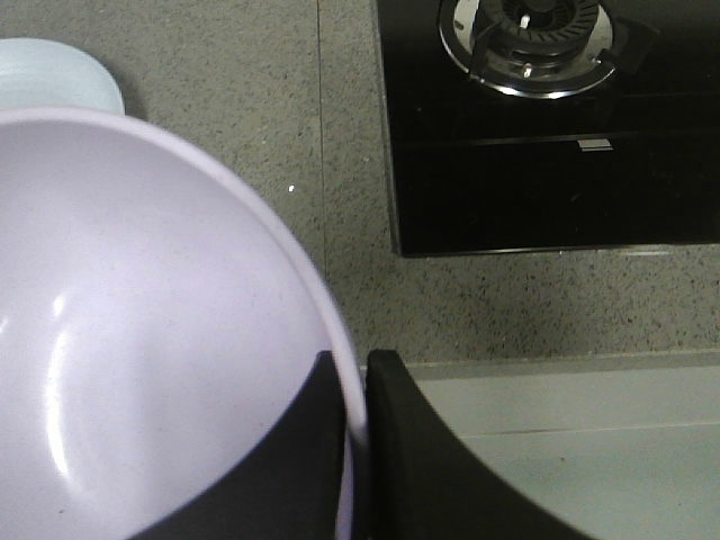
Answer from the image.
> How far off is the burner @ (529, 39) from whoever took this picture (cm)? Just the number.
50.2
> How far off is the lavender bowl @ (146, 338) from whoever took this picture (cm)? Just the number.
15.5
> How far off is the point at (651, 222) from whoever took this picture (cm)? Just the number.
44.9
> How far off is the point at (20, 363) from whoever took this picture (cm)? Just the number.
15.6
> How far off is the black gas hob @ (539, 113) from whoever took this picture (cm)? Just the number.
50.2
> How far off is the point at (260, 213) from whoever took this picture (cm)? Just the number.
12.4
